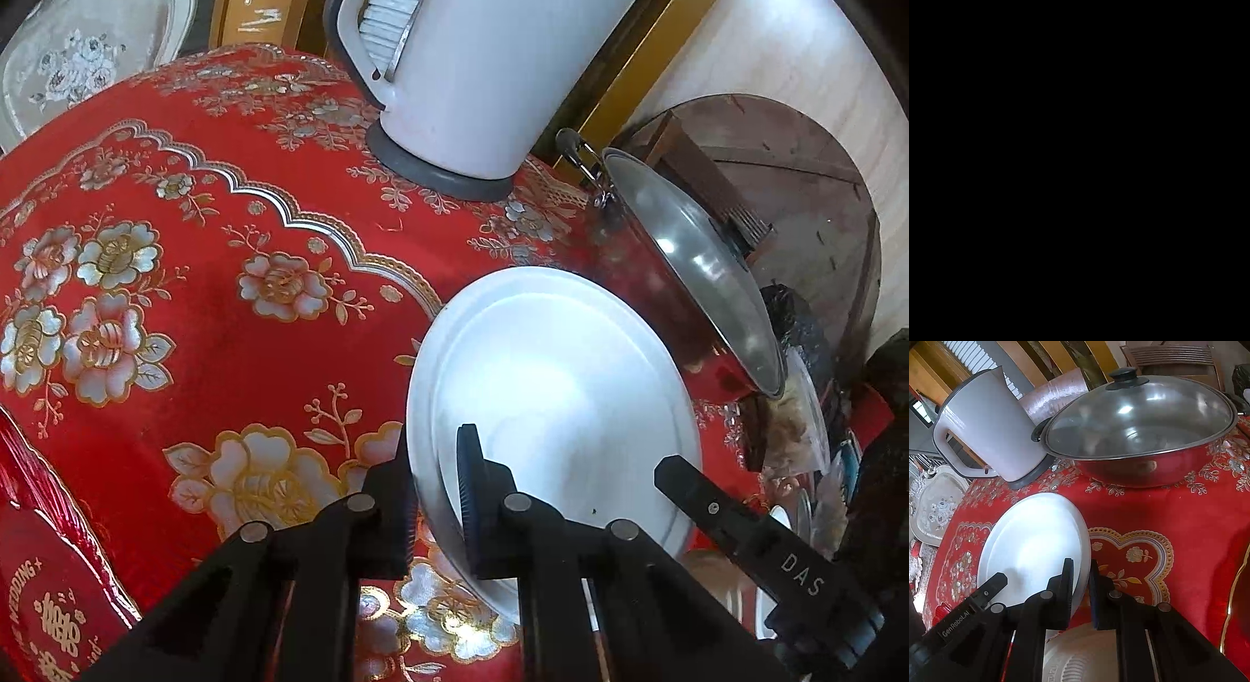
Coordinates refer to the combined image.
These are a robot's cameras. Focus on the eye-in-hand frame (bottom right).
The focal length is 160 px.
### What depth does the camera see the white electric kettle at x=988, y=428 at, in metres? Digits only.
0.216

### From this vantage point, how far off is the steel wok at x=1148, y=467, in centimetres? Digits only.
12.1

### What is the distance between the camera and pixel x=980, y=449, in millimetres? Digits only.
247

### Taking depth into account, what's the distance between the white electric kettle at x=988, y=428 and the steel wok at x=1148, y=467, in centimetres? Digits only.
25.5

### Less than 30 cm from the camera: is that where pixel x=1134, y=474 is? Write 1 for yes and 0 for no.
1

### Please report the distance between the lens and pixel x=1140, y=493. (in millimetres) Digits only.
184

